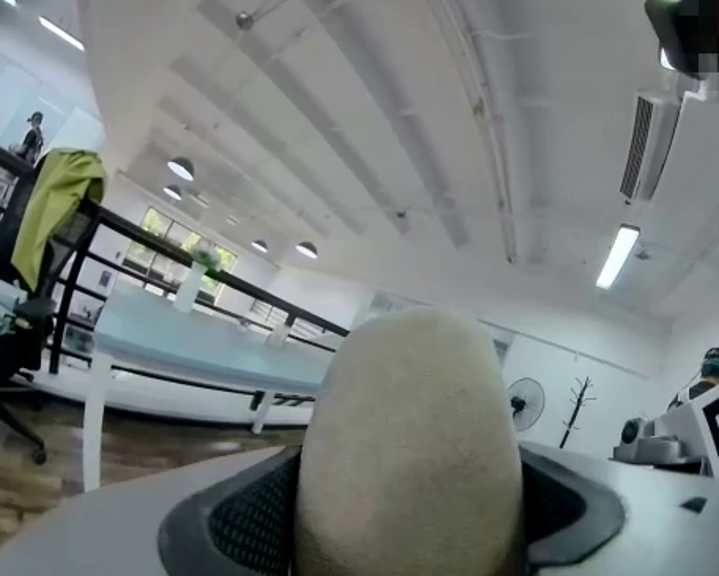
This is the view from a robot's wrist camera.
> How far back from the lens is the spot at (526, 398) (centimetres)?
The depth is 252.9 centimetres.
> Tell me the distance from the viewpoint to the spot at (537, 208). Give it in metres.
Roughly 2.675 metres from the viewpoint.
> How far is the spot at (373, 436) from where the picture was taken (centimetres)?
7.2 centimetres or so.
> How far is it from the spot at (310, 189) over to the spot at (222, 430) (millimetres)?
That's roughly 4796 millimetres.
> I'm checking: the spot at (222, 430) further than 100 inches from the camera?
no
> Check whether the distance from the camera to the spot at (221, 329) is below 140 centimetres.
yes
